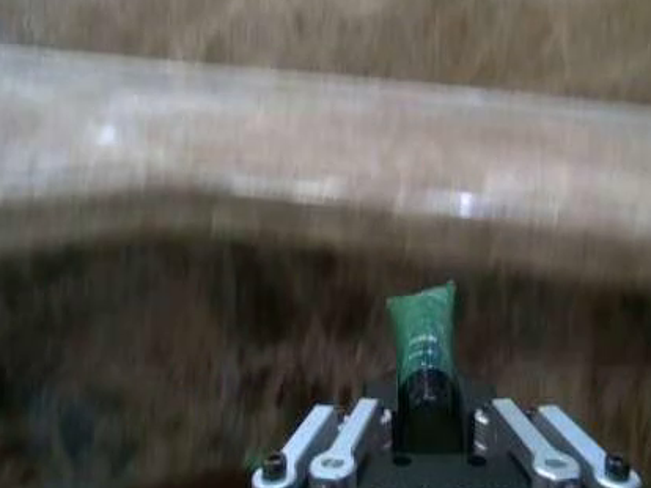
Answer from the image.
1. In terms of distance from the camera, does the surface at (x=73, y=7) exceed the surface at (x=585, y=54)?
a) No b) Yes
b
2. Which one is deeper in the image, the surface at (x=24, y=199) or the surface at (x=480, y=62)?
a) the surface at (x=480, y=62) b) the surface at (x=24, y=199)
a
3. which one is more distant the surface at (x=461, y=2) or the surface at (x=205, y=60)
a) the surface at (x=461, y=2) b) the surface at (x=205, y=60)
b
